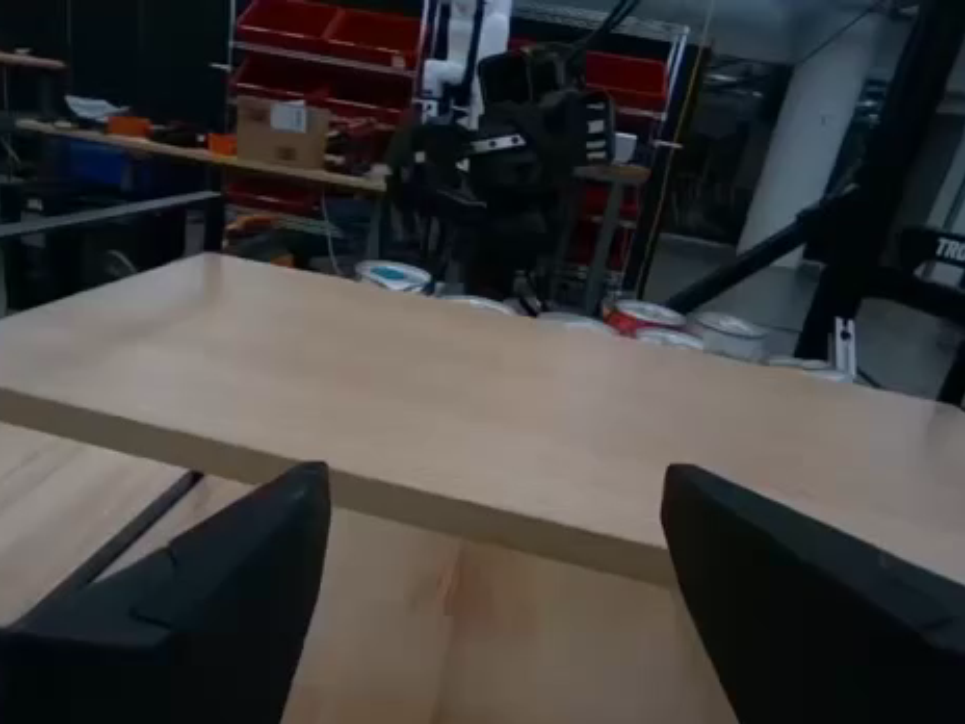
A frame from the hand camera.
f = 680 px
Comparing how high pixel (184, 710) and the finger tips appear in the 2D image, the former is lower.
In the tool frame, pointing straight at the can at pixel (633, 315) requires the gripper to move down.
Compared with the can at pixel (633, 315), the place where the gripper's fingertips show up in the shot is lower.
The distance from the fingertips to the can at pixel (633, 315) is 41 cm.
